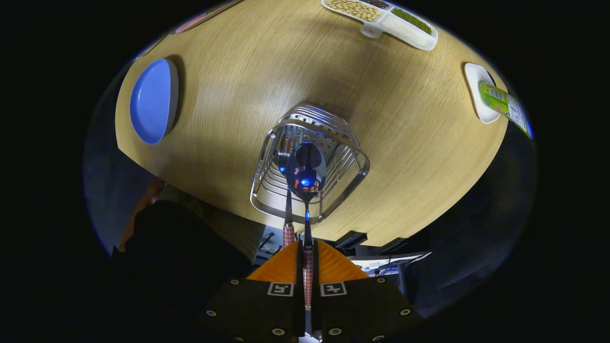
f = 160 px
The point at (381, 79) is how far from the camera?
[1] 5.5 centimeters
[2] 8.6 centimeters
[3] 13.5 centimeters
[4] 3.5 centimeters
[3] 13.5 centimeters
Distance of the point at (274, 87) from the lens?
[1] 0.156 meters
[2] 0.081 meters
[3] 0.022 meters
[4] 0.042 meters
[1] 0.156 meters
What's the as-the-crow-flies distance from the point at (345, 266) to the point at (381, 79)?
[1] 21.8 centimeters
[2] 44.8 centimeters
[1] 21.8 centimeters
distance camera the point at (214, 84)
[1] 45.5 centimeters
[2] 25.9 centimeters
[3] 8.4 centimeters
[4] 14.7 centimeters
[4] 14.7 centimeters
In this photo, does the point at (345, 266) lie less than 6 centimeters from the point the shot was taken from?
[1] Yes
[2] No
[2] No
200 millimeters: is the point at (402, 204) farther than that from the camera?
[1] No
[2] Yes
[2] Yes
